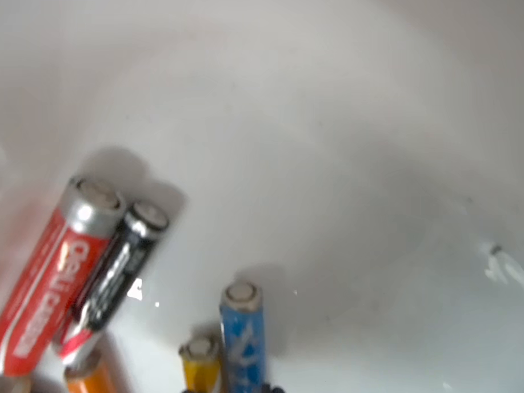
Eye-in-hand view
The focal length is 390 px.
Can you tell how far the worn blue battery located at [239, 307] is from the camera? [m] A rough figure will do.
0.09 m
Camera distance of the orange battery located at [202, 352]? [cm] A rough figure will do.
10 cm
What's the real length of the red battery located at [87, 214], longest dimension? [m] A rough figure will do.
0.05 m
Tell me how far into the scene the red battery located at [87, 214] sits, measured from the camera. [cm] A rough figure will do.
9 cm
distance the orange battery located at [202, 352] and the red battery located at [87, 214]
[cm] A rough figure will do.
5 cm
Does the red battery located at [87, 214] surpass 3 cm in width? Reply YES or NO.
NO
